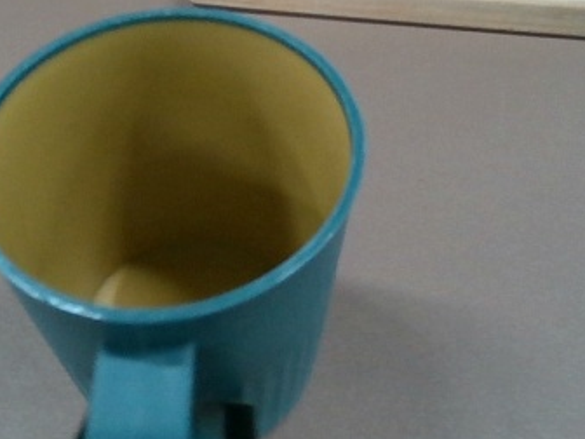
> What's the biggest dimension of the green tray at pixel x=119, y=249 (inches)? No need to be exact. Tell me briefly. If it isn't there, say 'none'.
none
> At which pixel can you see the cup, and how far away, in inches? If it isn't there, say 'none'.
x=171, y=190, 8 inches
